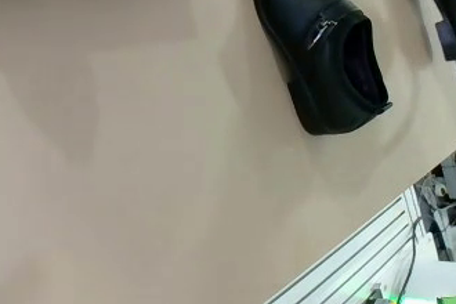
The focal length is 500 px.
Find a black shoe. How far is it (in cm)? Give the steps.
Position in the image: (319, 33)
Edges: (272, 40), (356, 7)
Size in pixels = sqrt((356 - 272)^2 + (40 - 7)^2) = 90 px
Actual size ≈ 10.2 cm
Distance = focal length * actual size / size in pixels = 500 * 10.2 / 90 = 56.7 cm
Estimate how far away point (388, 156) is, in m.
0.738
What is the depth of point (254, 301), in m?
0.510
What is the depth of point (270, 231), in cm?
53.7
